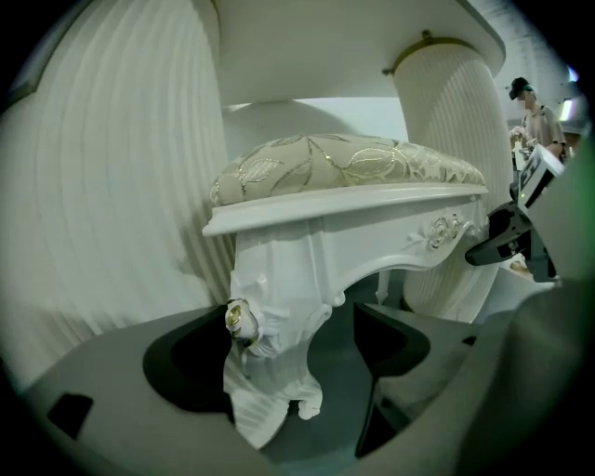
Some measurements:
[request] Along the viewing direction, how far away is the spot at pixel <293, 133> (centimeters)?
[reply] 42
